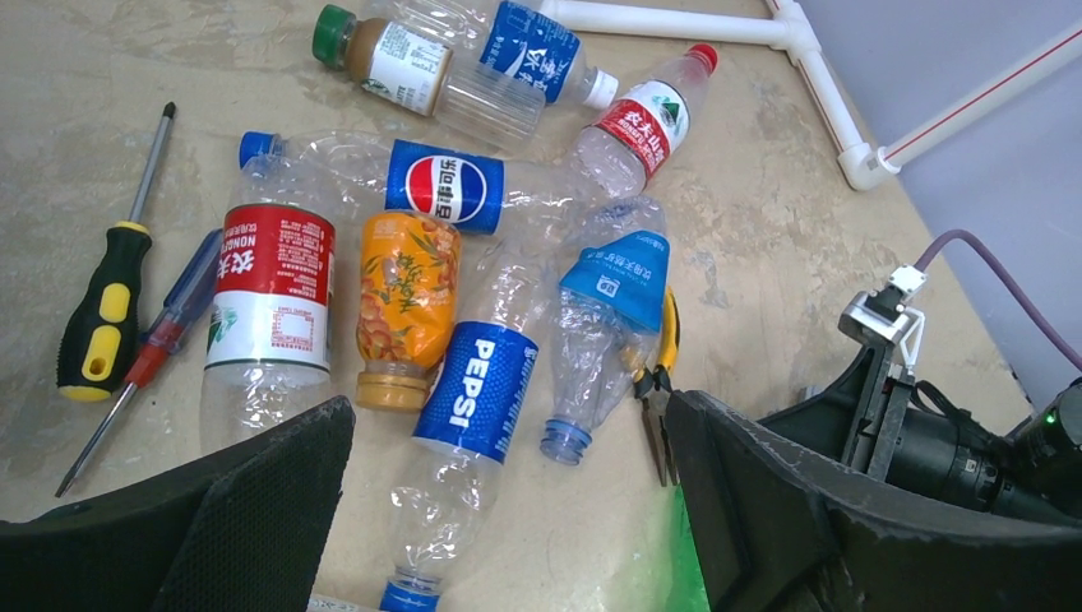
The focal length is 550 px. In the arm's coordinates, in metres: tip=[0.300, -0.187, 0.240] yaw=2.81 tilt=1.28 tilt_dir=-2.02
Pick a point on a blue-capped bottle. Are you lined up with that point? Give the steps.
Blue-capped bottle: at (444, 491)
Spot straight below the gripper: (414, 479)
Offset right in the picture ≈ 0.017 m
Offset up in the picture ≈ -0.007 m
Picture right, in the arm's axes = (cos(yaw), sin(yaw)) = (cos(2.81), sin(2.81)) = (-0.946, 0.326)
Picture up, in the arm's axes = (-sin(yaw), cos(yaw)) = (-0.326, -0.946)
Move = offset right × picture right + offset up × picture up = 0.017 × (-0.946, 0.326) + (-0.007) × (-0.326, -0.946) = (-0.014, 0.012) m
Goal = tip + move = (0.300, -0.187) + (-0.014, 0.012) = (0.286, -0.175) m
Distance to move = √((-0.014)² + 0.012²) = 0.018 m
Lined up (within 0.02 m)? 0.018 < 0.02, so yes
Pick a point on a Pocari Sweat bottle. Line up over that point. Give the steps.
Pocari Sweat bottle: at (502, 32)
Spot straight below the gripper: (414, 479)
Offset right in the picture ≈ 0.028 m
Offset up in the picture ≈ 0.327 m
Picture right, in the arm's axes = (cos(yaw), sin(yaw)) = (cos(2.81), sin(2.81)) = (-0.946, 0.326)
Picture up, in the arm's axes = (-sin(yaw), cos(yaw)) = (-0.326, -0.946)
Move = offset right × picture right + offset up × picture up = 0.028 × (-0.946, 0.326) + 0.327 × (-0.326, -0.946) = (-0.133, -0.300) m
Goal = tip + move = (0.300, -0.187) + (-0.133, -0.300) = (0.167, -0.487) m
Distance to move = √((-0.133)² + (-0.300)²) = 0.328 m
Lined up already (within 0.02 m)? 0.328 ≥ 0.02, so no
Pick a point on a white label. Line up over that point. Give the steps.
White label: at (411, 58)
Spot straight below the gripper: (414, 479)
Offset right in the picture ≈ -0.035 m
Offset up in the picture ≈ 0.283 m
Picture right, in the arm's axes = (cos(yaw), sin(yaw)) = (cos(2.81), sin(2.81)) = (-0.946, 0.326)
Picture up, in the arm's axes = (-sin(yaw), cos(yaw)) = (-0.326, -0.946)
Move = offset right × picture right + offset up × picture up = -0.035 × (-0.946, 0.326) + 0.283 × (-0.326, -0.946) = (-0.059, -0.279) m
Goal = tip + move = (0.300, -0.187) + (-0.059, -0.279) = (0.241, -0.466) m
Distance to move = √((-0.059)² + (-0.279)²) = 0.285 m
Lined up already (within 0.02 m)? 0.285 ≥ 0.02, so no
